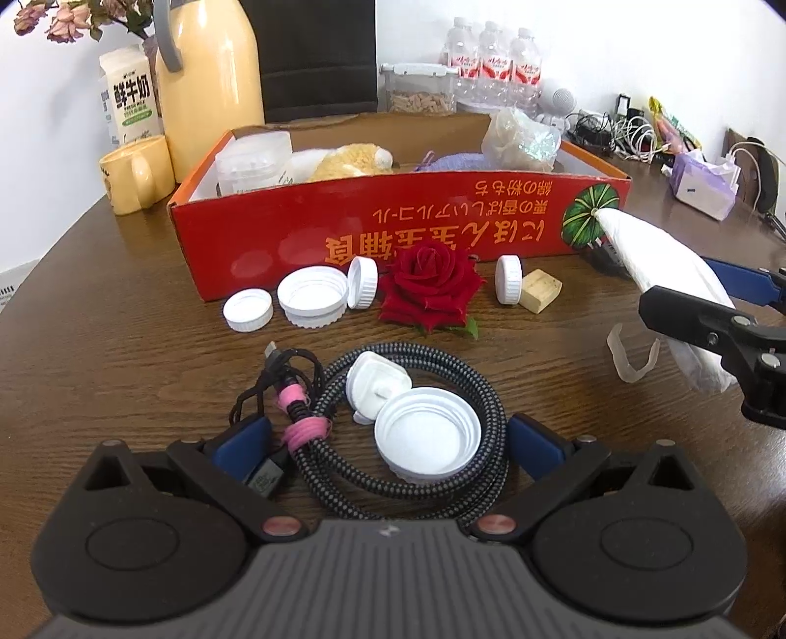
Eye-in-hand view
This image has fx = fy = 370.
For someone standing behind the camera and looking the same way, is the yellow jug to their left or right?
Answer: left
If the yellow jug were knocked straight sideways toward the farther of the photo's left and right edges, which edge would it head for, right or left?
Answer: right
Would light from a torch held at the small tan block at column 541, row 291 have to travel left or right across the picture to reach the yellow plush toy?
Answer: left
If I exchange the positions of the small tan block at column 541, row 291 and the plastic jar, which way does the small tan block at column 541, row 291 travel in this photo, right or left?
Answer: left
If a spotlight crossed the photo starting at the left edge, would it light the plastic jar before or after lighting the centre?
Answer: before
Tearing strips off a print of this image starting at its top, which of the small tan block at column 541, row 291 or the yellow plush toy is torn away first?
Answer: the yellow plush toy
